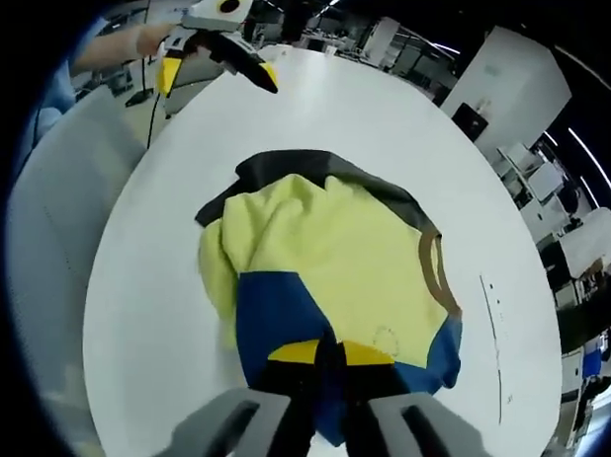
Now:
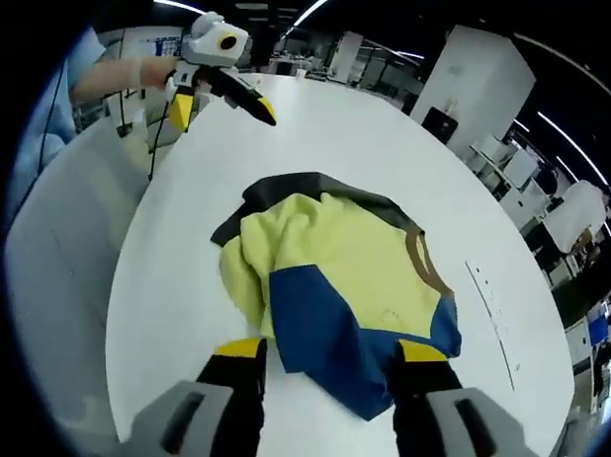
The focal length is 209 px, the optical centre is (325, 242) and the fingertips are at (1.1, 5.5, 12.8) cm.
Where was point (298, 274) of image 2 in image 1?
[271, 280]
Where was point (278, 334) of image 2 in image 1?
[241, 347]
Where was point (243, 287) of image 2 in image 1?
[218, 278]
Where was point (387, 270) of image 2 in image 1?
[391, 278]
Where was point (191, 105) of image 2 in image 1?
[177, 68]
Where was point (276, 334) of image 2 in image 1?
[239, 346]
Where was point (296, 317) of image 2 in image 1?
[263, 331]
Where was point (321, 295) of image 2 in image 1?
[297, 307]
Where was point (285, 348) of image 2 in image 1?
[248, 363]
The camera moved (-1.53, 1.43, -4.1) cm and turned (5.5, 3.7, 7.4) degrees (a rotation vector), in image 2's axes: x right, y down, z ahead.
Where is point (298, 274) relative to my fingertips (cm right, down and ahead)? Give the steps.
Match in image 1: (271, 280)
Lens distortion: small
With the camera's turn undone = (271, 280) rotated by (-5.5, -3.7, -7.4) degrees = (262, 310)
Disparity in x = 262 − 298 = -36 px
Pixels from centre = 262 − 325 = -63 px
Depth = (focal length × move right − pixels from centre × move ahead) ÷ disparity = (209 × (-1.53) − (-63) × (-4.1)) ÷ (-36) = (-319.77 − 258.3) ÷ (-36) = -578.07 ÷ (-36) = 16.1 cm
Right of the camera = (x − centre x) × depth ÷ focal length = (298 − 325) × 16.1 ÷ 209 = -2.1 cm
Down from the camera = (y − centre y) × depth ÷ focal length = (274 − 242) × 16.1 ÷ 209 = 2.5 cm
From the fingertips = (right, down, depth) − fingertips = (-2.1, 2.5, 16.1) − (1.1, 5.5, 12.8) = (-3.2, -3.0, 3.3) cm
Is that point where the fingertips would close? no
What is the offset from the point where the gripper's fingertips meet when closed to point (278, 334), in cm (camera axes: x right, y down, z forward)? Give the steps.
Match in image 1: (241, 347)
Lens distortion: too large to triangulate
Estimated depth ≈ 14.2 cm
Right of the camera ≈ -3.5 cm
Down from the camera ≈ 6.8 cm
From the fingertips = (right, down, depth) − fingertips = (-3.5, 6.8, 14.2) − (1.1, 5.5, 12.8) = (-4.6, 1.3, 1.4) cm
Is that point where the fingertips would close? maybe
